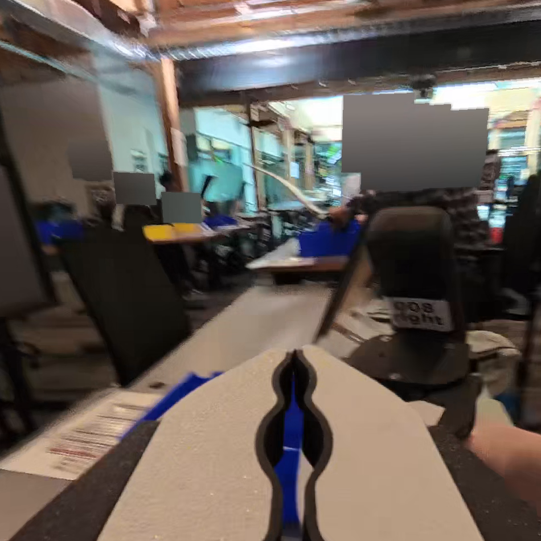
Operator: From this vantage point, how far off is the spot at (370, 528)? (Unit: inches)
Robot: Around 2.5in.
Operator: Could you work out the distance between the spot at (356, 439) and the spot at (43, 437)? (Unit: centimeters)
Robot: Estimated: 78.2cm.
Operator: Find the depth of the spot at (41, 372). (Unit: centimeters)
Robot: 320.4cm.
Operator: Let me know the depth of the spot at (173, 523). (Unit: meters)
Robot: I'd say 0.067m.
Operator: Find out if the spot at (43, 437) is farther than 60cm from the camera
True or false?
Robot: true
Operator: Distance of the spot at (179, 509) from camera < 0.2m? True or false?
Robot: true
